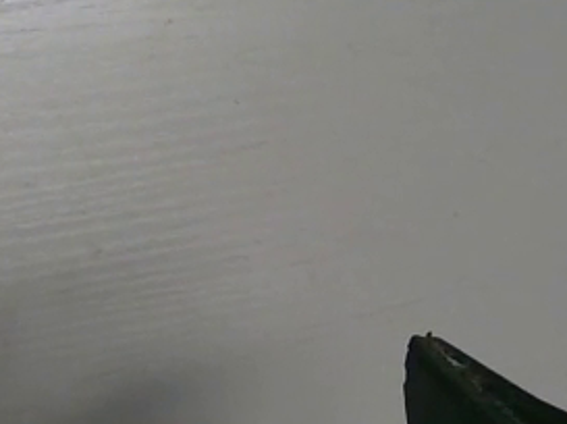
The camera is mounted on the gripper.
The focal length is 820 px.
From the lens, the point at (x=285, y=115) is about 255 millimetres away.
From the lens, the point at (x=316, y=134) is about 259 millimetres away.
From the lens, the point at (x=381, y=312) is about 275 millimetres away.
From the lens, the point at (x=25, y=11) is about 223 millimetres away.
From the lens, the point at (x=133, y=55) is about 235 millimetres away.
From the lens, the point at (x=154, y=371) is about 249 millimetres away.
